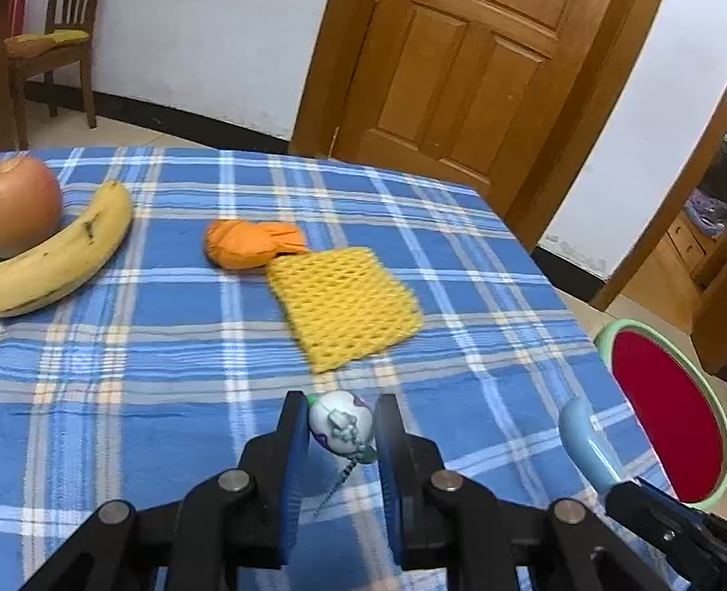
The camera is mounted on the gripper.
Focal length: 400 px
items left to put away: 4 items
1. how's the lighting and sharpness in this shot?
the scene is evenly lit and mostly clear, though fine details look a bit soft.
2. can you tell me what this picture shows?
a black two-finger gripper over a table with a blue plaid cloth, with fruit, a yellow textured cloth and an orange item on it, and a wooden door behind.
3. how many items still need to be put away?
4 items
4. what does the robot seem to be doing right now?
it seems to be picking up or holding a small item between its black gripper fingers.
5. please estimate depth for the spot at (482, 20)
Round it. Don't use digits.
One hundred fourteen centimetres.
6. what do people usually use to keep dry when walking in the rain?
an umbrella or a raincoat
